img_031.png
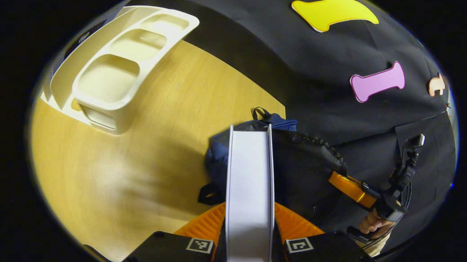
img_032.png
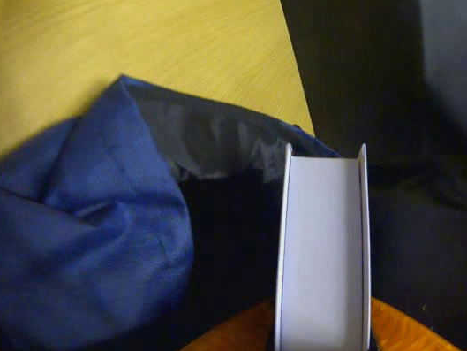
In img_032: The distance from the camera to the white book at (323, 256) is 10.8 centimeters.
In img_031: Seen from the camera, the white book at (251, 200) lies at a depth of 9.8 centimeters.
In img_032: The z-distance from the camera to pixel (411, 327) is 8.4 centimeters.
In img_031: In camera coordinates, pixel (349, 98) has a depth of 45.7 centimeters.
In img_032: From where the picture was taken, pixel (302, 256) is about 11.1 centimeters away.
